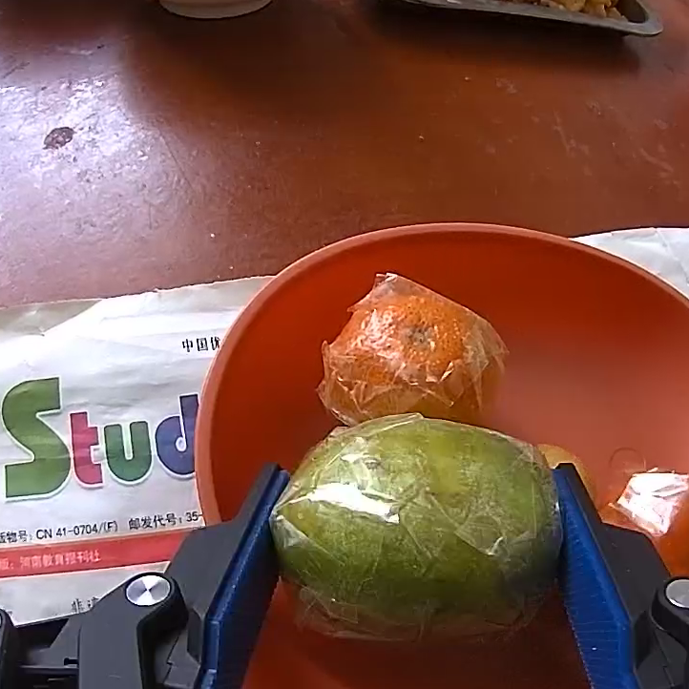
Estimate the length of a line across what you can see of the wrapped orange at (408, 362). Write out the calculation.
Actual span ≈ 3.7 cm
Edge pixels: (335, 337), (494, 392)
Span in the image = √((494 - 335)² + (392 - 337)²) = 168 px
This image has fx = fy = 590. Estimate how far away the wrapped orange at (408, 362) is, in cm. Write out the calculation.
Depth = focal length · actual span / span in the image = 590 · 3.7 / 168 = 13.0 cm
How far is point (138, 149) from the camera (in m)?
0.189
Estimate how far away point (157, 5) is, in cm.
24.1
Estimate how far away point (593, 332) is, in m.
0.174
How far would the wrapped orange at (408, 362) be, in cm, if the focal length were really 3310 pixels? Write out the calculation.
Depth = focal length · actual span / span in the image = 3310 · 3.7 / 168 = 72.9 cm
